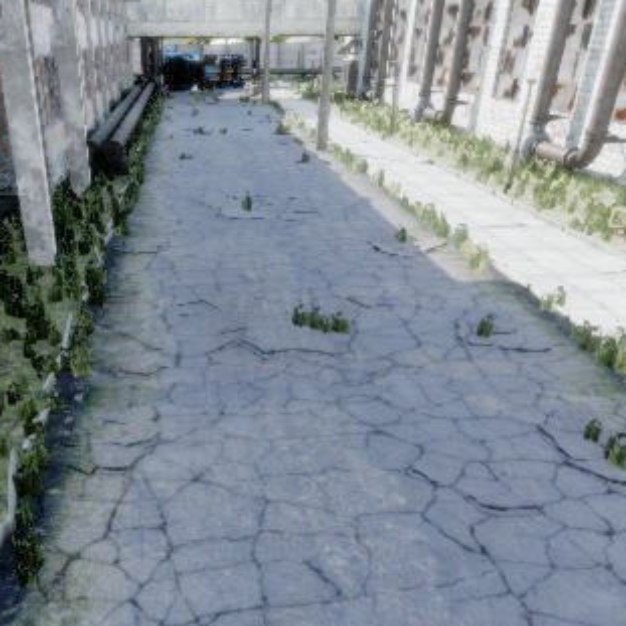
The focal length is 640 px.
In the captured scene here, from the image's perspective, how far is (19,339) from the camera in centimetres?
1066

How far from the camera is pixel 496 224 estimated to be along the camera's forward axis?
19249 mm

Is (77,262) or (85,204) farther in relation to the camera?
(85,204)

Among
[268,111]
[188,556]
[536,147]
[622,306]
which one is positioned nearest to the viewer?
[188,556]

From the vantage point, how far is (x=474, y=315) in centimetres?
1275

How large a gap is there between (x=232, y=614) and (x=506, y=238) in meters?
14.4

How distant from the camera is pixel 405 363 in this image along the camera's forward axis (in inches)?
421

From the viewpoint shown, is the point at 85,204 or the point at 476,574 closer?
the point at 476,574

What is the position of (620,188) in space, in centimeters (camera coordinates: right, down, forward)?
(937, -360, 2304)

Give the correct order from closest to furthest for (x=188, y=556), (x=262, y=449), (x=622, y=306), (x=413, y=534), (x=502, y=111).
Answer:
(x=188, y=556), (x=413, y=534), (x=262, y=449), (x=622, y=306), (x=502, y=111)

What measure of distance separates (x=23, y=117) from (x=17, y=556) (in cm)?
1056

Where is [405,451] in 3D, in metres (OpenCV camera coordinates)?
(1.13, 1.80, 8.26)

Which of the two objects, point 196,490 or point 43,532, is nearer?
point 43,532

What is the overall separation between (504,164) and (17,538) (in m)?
26.4

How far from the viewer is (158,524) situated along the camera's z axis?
6512 millimetres

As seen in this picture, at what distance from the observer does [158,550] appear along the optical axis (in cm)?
614

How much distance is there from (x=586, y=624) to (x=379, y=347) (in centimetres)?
595

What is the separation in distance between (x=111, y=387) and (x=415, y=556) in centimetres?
512

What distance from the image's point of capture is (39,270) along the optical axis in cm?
1361

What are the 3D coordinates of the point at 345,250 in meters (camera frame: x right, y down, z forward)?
(0.66, -1.38, 16.50)

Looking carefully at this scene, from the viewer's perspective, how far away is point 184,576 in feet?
19.2

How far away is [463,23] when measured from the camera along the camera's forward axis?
116ft

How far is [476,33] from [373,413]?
1346 inches
